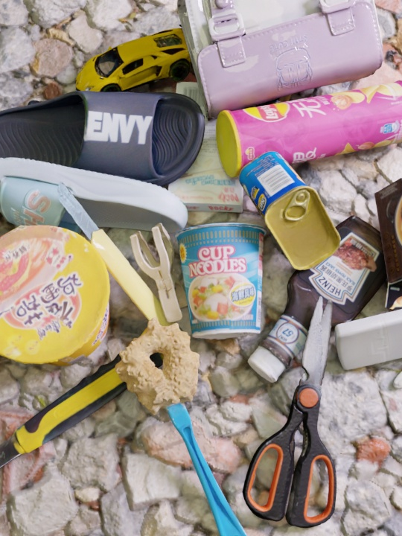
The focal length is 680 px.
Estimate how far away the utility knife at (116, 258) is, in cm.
70.1
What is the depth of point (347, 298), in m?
0.698
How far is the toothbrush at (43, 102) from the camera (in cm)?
79.6
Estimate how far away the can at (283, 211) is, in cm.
70.4
